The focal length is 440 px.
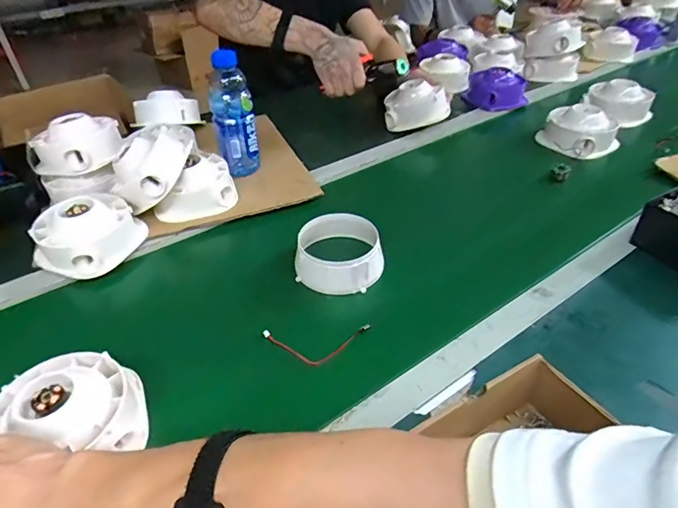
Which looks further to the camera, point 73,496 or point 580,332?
point 580,332

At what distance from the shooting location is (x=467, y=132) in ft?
3.292

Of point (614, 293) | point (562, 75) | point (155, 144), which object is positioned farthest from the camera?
point (562, 75)

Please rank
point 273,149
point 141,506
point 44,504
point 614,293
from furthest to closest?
1. point 273,149
2. point 614,293
3. point 44,504
4. point 141,506

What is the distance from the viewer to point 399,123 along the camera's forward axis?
3.261ft

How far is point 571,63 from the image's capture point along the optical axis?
1.301 metres

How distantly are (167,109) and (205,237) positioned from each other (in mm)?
320

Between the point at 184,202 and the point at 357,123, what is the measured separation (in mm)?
454

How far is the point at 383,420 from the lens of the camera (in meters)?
0.448

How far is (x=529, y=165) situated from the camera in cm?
99.6

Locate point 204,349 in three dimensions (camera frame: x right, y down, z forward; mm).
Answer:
(-240, 171, 793)

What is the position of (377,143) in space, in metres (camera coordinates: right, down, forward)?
(0.087, -0.251, 1.008)

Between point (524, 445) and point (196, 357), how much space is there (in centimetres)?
67.0

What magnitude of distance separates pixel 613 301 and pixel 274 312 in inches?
22.01

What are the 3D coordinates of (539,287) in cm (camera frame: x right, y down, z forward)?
(26.5, 4.4, 58.7)

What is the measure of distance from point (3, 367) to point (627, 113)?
1.298m

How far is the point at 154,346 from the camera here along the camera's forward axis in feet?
2.417

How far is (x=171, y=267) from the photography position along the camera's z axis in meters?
0.752

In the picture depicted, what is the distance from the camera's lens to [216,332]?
0.809 metres

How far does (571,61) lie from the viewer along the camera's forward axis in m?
1.308

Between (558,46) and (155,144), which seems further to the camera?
(558,46)

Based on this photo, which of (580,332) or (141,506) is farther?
(580,332)

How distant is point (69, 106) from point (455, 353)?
158.4 centimetres
